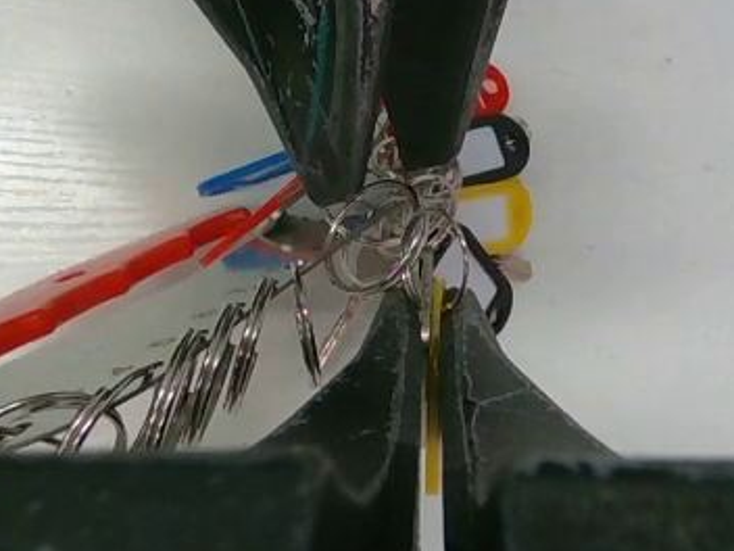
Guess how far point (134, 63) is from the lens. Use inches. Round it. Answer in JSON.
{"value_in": 9}
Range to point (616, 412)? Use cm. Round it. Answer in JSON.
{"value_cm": 27}
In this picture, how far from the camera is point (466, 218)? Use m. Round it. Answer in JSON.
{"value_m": 0.25}
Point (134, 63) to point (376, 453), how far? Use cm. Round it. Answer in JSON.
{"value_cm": 19}
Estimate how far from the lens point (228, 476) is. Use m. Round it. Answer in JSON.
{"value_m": 0.03}
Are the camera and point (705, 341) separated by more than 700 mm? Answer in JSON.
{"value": false}
